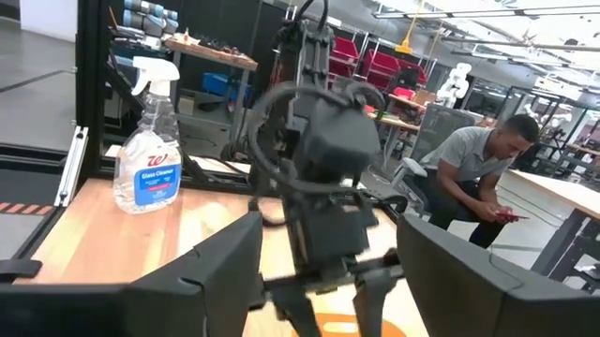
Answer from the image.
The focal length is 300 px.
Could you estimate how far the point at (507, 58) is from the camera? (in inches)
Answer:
192.1 inches
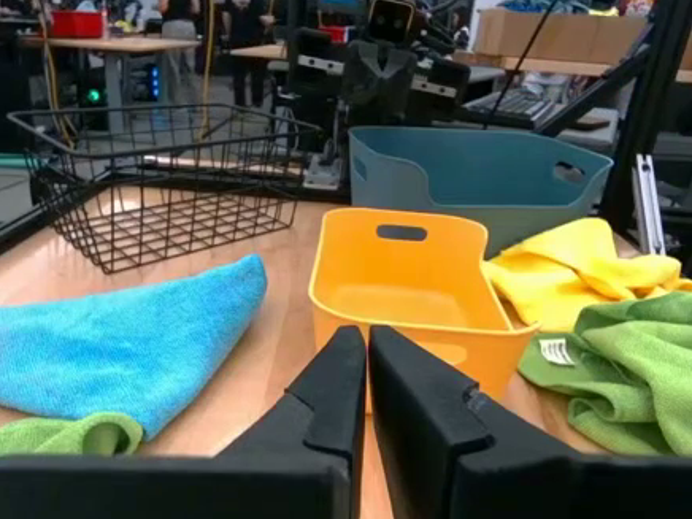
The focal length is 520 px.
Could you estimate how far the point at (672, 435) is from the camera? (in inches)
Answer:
12.2 inches
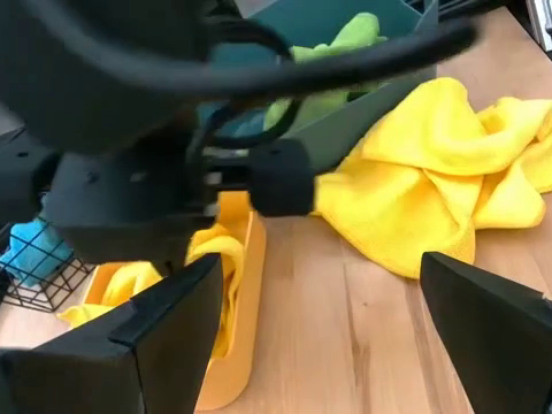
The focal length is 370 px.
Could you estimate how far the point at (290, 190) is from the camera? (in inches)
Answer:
8.6 inches
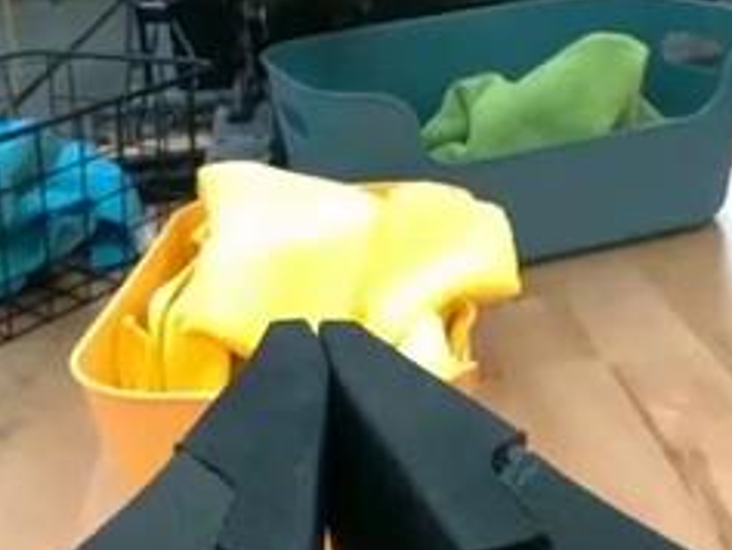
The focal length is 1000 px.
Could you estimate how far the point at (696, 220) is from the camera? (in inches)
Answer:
24.4 inches
